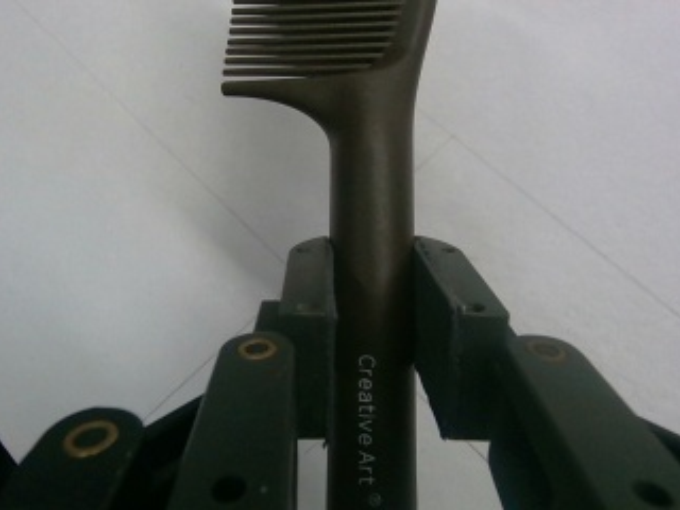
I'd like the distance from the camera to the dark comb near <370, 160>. Around 86 millimetres
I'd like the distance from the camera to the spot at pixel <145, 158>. Around 188 millimetres
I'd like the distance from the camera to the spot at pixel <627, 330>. Around 176 millimetres
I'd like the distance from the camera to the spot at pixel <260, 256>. Around 177 millimetres
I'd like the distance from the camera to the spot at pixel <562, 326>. Around 175 millimetres
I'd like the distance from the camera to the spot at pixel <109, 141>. Around 190 millimetres
